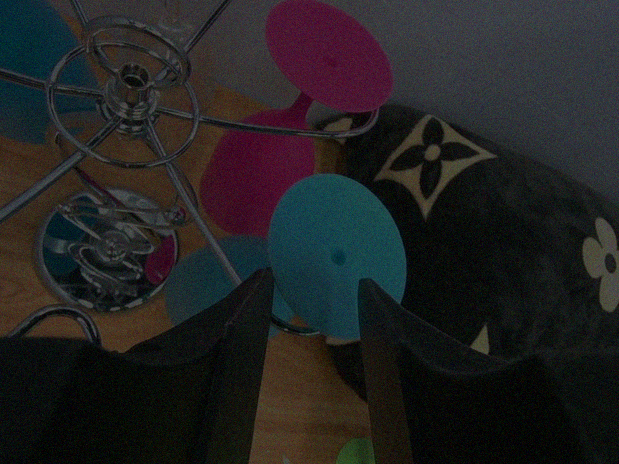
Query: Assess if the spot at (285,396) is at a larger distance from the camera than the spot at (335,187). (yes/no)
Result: yes
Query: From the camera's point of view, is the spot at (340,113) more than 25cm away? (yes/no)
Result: yes
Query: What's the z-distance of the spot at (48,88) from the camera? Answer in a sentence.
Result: In camera coordinates, the spot at (48,88) has a depth of 13.9cm.
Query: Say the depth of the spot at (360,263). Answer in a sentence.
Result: The spot at (360,263) has a depth from the camera of 16.2cm.
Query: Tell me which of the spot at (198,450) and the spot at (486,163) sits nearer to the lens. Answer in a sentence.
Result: Between the spot at (198,450) and the spot at (486,163), the one that comes first in depth is the spot at (198,450).
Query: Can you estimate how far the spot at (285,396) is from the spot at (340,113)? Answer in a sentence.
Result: A string stretched from the spot at (340,113) to the spot at (285,396) would measure 40.9cm.
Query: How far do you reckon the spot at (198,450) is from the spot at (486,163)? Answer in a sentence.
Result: The real-world distance between the spot at (198,450) and the spot at (486,163) is approximately 48.2cm.
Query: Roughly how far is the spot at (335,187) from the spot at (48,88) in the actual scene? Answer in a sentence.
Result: Measured in 3D, the distance from the spot at (335,187) to the spot at (48,88) is 11.7cm.
